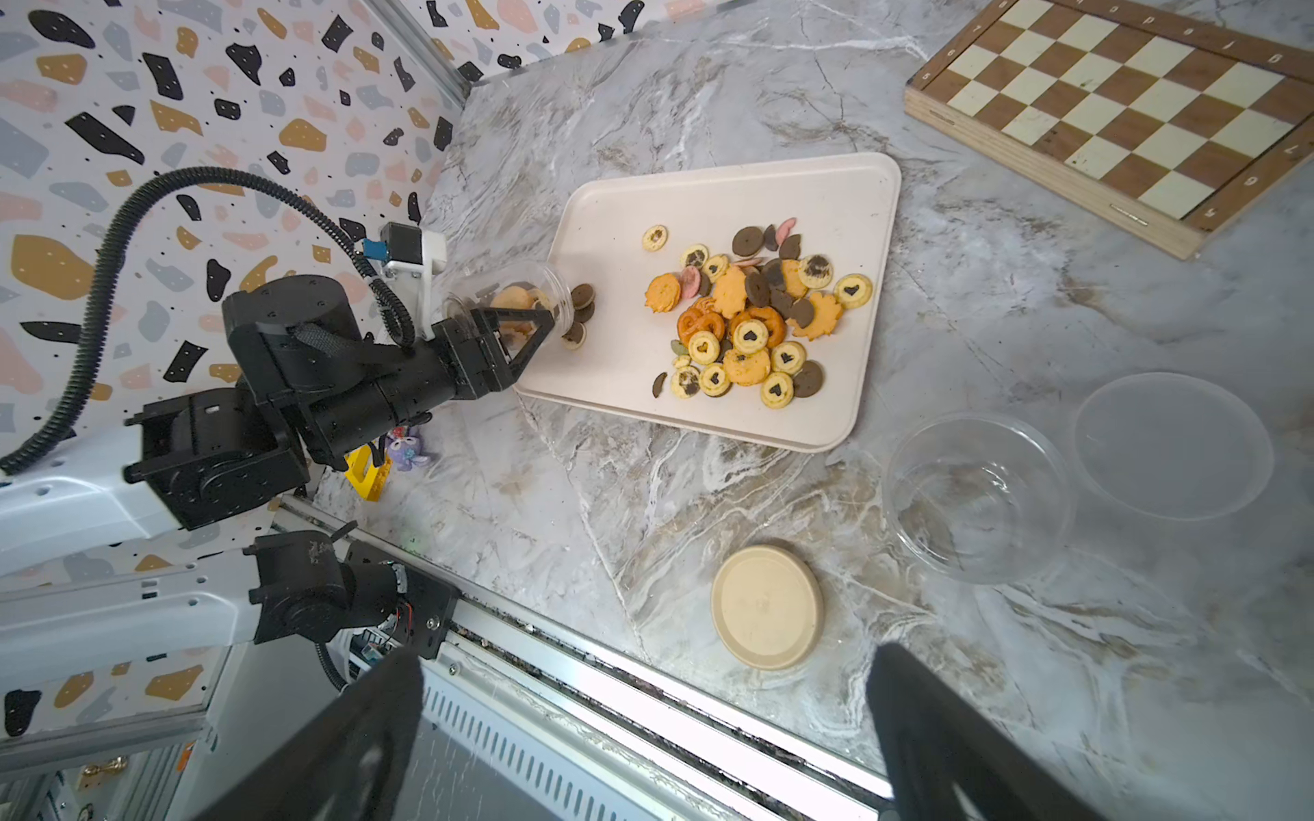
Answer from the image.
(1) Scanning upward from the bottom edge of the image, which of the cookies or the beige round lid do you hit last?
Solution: The cookies.
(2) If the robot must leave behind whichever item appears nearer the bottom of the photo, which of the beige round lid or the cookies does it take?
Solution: The cookies.
